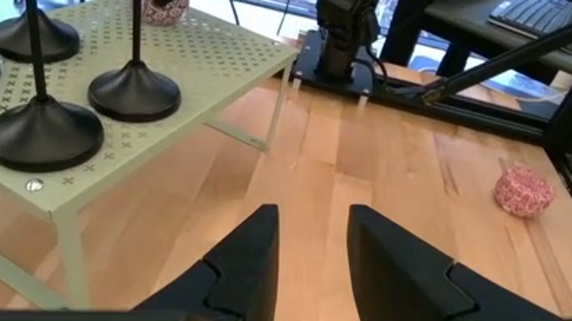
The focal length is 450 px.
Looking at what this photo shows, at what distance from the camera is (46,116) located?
268 mm

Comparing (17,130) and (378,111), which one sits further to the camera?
(378,111)

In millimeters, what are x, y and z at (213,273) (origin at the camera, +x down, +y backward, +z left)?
(17, -70, 11)

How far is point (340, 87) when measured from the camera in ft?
2.322

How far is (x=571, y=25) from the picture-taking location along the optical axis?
0.621 m

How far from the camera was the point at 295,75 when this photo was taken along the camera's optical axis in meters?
0.715

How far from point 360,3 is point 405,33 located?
1.627ft

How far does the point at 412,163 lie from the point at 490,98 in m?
0.319

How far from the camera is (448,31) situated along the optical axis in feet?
3.301

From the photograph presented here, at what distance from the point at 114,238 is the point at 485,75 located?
0.564m

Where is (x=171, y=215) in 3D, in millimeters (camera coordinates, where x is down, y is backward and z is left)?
(54, -445, 115)

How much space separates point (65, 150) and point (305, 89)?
1.613 ft

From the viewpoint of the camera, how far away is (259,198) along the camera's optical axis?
493mm

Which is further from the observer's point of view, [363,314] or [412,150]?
[412,150]

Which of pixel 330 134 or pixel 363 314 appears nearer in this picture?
pixel 363 314

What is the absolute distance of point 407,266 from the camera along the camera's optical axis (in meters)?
0.074

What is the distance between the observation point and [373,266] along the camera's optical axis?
8.6 cm

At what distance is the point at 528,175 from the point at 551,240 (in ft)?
0.271

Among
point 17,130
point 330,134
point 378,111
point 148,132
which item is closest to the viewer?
point 17,130

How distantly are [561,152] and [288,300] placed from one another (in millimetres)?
543

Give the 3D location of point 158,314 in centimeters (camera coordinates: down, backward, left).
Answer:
(1.2, -3.6, 1.0)

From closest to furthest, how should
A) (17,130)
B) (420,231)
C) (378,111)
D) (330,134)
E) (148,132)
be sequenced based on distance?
(17,130), (148,132), (420,231), (330,134), (378,111)

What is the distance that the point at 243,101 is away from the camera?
0.648 meters
